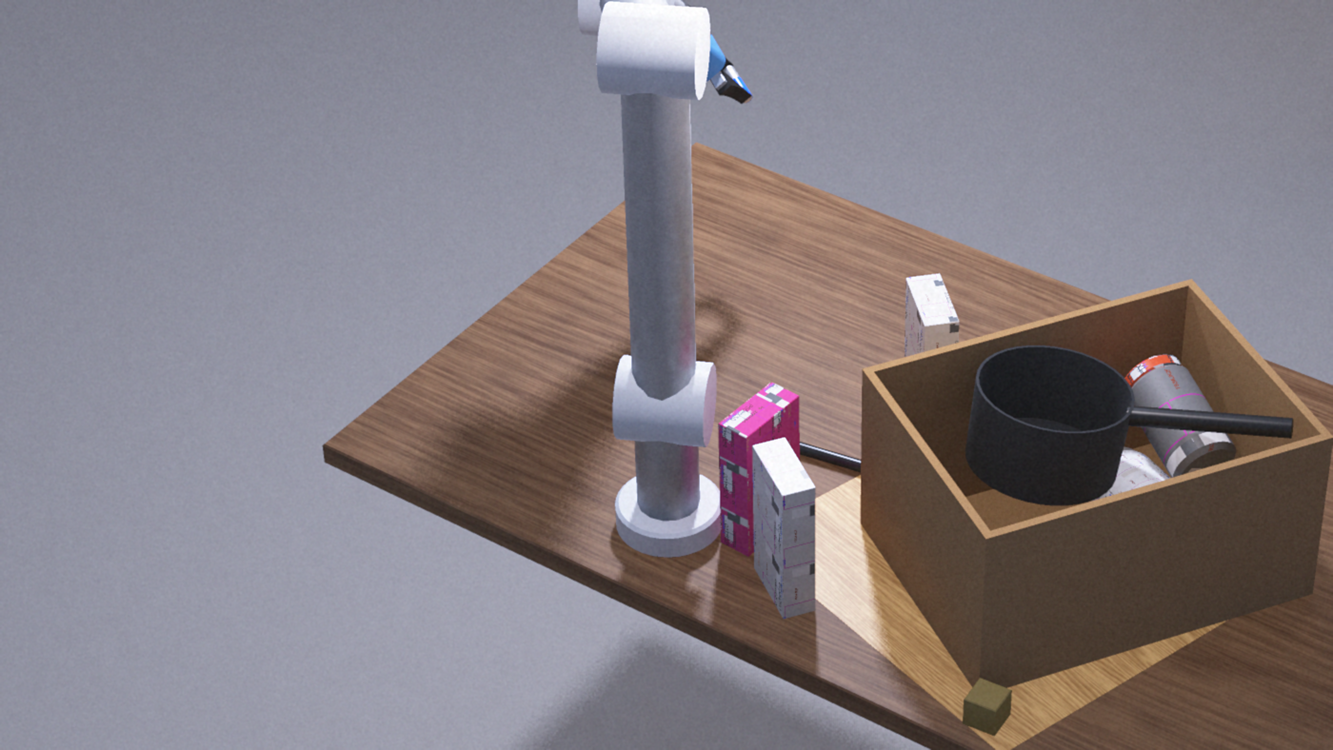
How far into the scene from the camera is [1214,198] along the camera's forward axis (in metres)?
5.379

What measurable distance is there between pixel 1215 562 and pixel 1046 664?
0.208 metres

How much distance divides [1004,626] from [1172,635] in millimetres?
221

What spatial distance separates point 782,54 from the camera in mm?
5775

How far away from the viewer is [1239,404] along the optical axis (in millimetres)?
3414

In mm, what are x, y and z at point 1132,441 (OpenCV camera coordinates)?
(531, 75, 3571)

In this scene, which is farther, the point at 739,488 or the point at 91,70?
the point at 91,70

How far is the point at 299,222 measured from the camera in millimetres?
5402

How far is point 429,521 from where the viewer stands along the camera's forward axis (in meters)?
4.776

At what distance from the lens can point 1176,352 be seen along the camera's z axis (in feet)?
11.525

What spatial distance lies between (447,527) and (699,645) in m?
0.469

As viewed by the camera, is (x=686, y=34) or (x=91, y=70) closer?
(x=686, y=34)

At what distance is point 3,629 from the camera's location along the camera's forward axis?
4.613 metres

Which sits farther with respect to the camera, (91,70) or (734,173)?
(91,70)

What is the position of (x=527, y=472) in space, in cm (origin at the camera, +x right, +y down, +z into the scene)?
(-15.8, 11.2, 358.1)

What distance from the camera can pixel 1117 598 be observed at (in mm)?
3267

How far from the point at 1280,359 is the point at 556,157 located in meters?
1.333
